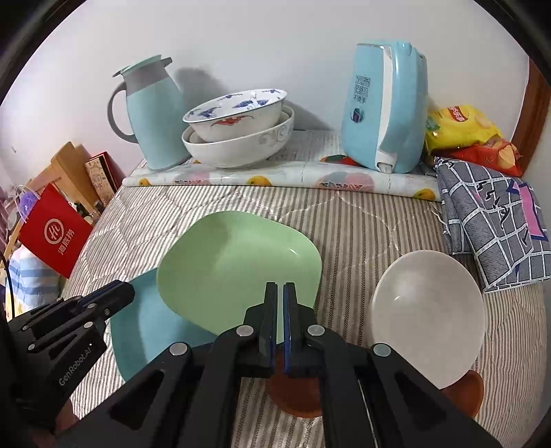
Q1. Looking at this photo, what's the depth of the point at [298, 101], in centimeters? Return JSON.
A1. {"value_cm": 37.1}

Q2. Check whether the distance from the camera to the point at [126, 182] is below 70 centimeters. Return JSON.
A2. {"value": true}

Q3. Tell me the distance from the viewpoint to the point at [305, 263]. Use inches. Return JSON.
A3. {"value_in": 8.7}

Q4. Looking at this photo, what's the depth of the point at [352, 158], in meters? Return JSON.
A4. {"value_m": 0.318}

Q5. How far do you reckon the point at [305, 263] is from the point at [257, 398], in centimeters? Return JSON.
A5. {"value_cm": 14.8}

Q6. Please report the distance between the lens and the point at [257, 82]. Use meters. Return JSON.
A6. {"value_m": 0.347}

